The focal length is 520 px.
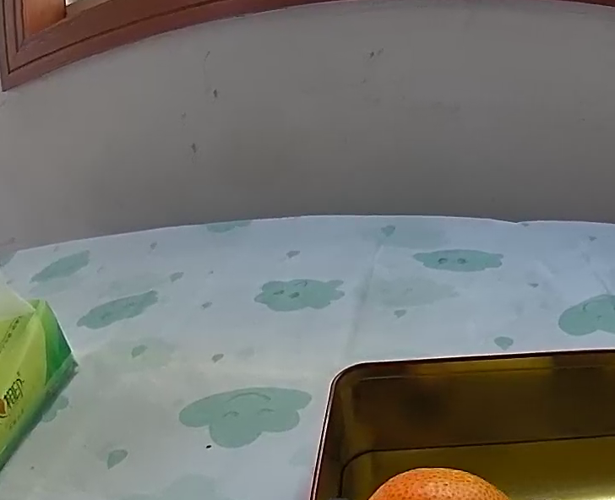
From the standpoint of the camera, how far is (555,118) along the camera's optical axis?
50.9 cm

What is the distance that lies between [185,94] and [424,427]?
1.785 feet

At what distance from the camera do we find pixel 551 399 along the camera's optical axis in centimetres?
19.1

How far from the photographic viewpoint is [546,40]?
1.586 ft

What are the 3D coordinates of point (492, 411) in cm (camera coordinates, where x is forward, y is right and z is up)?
(19.6, 7.6, -6.6)

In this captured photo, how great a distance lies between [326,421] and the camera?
168 millimetres

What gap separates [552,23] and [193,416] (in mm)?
501

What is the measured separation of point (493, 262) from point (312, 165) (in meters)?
0.294

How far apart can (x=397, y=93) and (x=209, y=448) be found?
1.446 feet

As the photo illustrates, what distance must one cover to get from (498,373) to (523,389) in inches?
0.55

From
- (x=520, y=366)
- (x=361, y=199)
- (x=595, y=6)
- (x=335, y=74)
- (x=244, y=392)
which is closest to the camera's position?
(x=520, y=366)

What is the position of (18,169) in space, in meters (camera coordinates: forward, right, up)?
(0.747, -0.473, 0.156)

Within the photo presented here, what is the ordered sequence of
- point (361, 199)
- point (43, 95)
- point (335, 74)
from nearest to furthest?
point (335, 74) → point (361, 199) → point (43, 95)

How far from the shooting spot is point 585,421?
19.3 cm

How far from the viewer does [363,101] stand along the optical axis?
570 mm

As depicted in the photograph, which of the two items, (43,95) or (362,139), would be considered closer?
(362,139)

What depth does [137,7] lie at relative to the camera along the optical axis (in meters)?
0.590

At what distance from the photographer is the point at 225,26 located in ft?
1.904

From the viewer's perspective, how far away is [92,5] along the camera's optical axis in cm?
70.0

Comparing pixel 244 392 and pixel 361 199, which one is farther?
pixel 361 199

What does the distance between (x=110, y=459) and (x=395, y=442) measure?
14.8 cm

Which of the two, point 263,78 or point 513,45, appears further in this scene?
point 263,78

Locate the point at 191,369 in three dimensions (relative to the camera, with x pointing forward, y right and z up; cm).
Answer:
(30.2, -7.1, -6.8)
